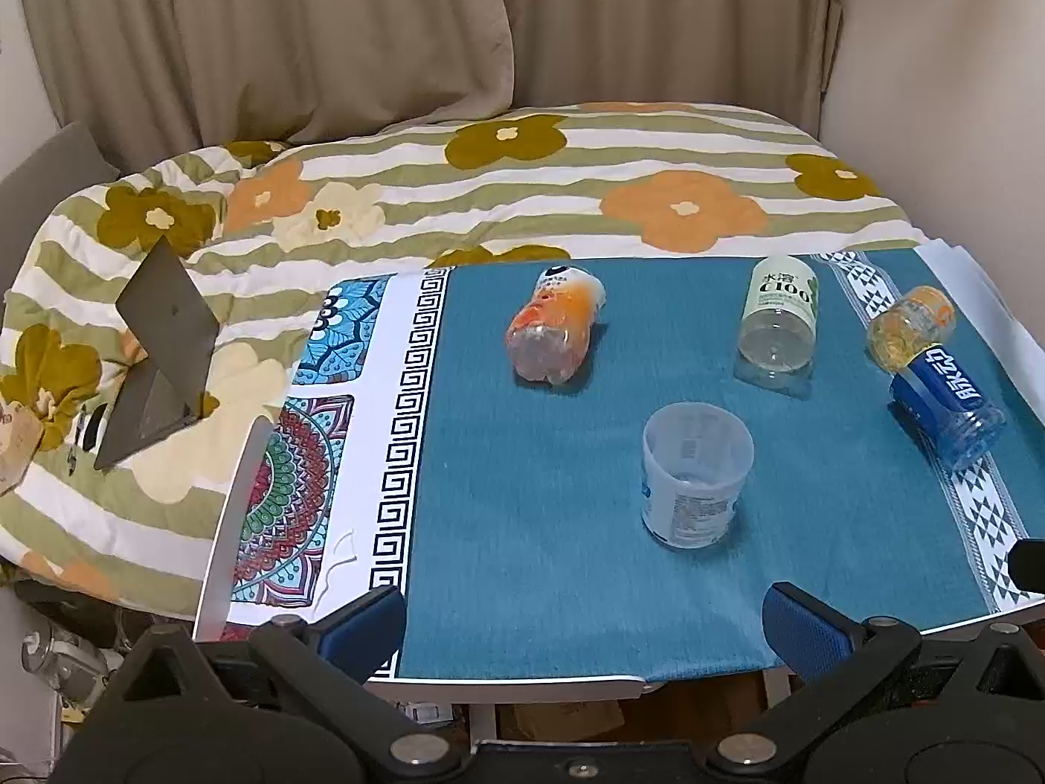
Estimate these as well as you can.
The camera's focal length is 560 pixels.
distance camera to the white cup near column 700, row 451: 32 centimetres
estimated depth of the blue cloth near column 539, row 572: 34 centimetres
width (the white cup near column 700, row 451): 6 centimetres
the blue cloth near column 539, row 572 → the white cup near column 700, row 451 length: 12 centimetres
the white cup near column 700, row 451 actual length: 9 centimetres
